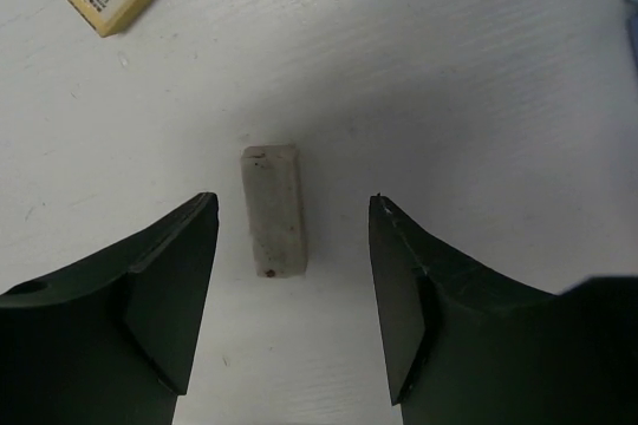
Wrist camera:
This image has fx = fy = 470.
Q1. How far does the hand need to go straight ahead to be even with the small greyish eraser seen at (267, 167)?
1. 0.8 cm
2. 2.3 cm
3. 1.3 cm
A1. 2

